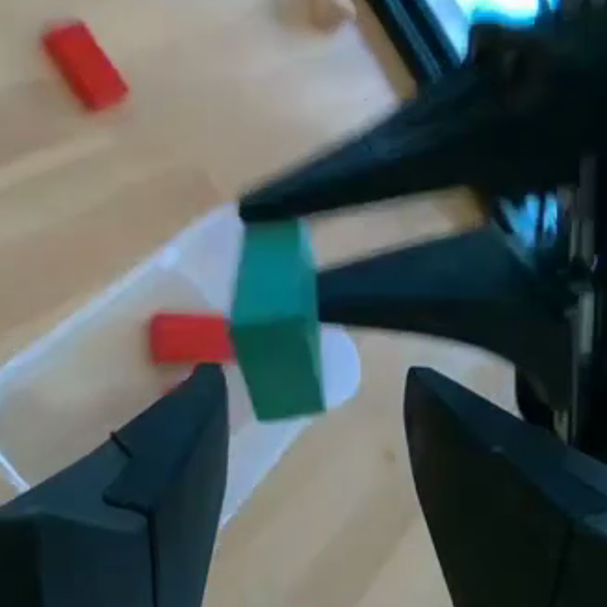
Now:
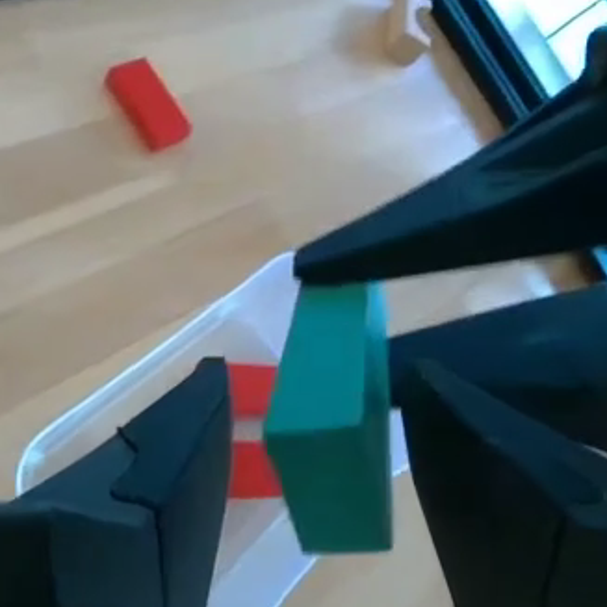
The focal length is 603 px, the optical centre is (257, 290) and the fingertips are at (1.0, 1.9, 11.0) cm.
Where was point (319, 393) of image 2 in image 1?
[270, 297]
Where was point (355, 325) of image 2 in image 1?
[291, 252]
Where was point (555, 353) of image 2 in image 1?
[452, 278]
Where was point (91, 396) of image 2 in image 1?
[44, 339]
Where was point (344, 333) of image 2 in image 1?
[283, 257]
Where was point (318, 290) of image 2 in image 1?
[259, 225]
